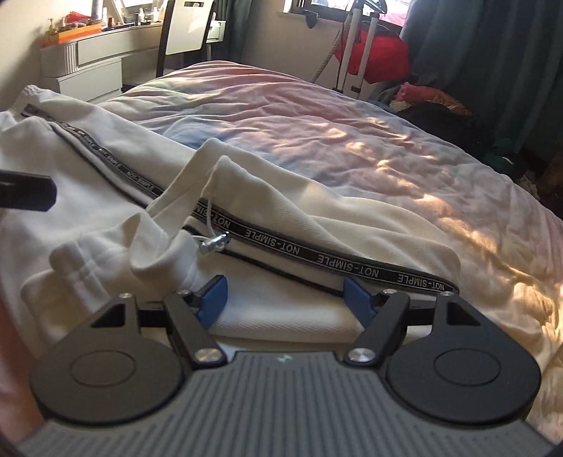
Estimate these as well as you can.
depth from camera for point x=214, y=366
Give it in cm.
5.5 centimetres
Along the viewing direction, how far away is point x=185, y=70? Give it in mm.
562 millimetres
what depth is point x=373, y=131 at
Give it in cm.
47.8 centimetres
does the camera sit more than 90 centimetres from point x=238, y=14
Yes
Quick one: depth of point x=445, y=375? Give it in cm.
4.5 centimetres
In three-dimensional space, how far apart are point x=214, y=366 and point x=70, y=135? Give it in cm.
34.5 centimetres
